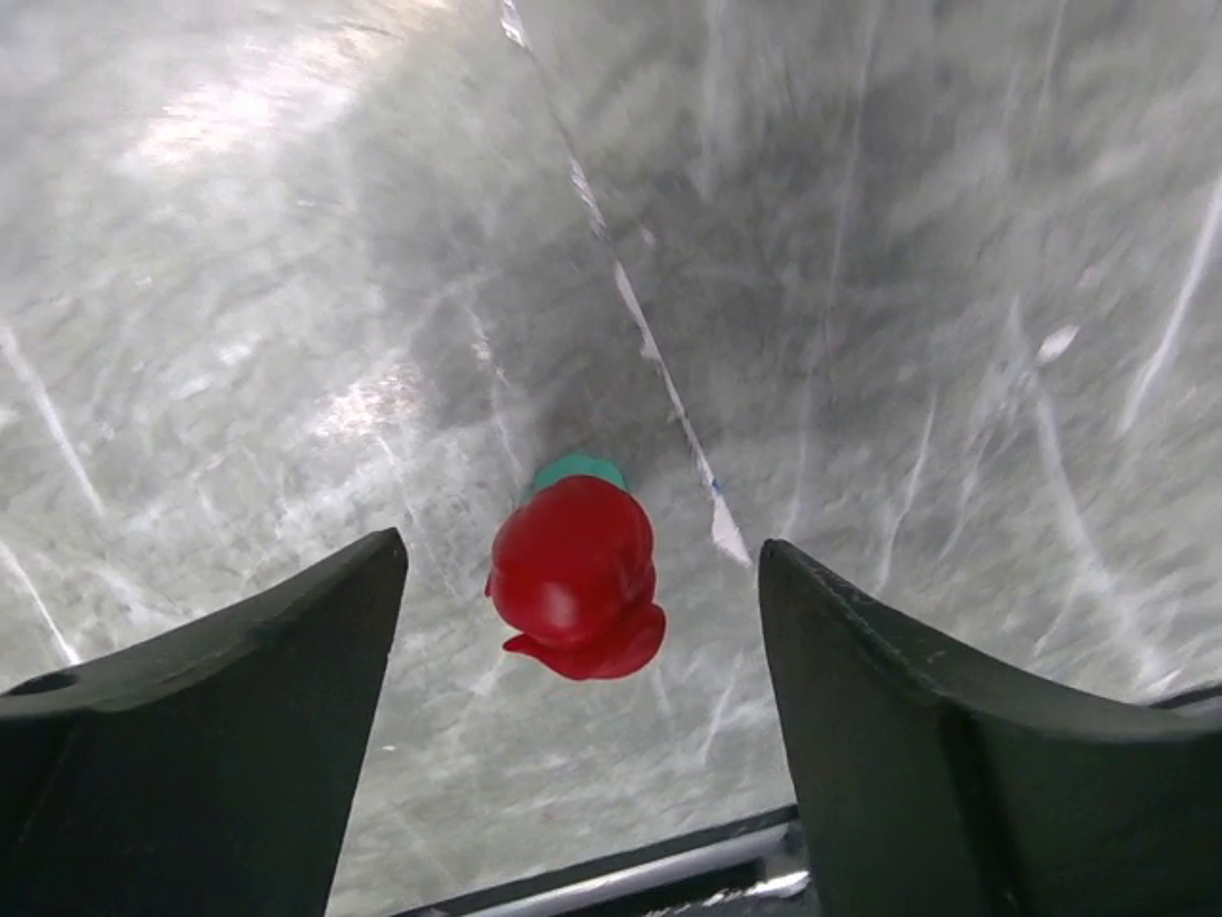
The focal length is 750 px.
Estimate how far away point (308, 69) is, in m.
0.14
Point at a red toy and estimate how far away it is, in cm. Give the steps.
Pixel: (569, 581)
Endpoints: (557, 482), (586, 679)
Size in the image = √((586 − 557)² + (679 − 482)²) = 199 px
Real size ≈ 4.0 cm
Depth = focal length × real size ÷ size in the image = 750 × 4.0 ÷ 199 = 15.1 cm
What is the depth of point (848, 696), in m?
0.09
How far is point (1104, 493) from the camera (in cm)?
19.0
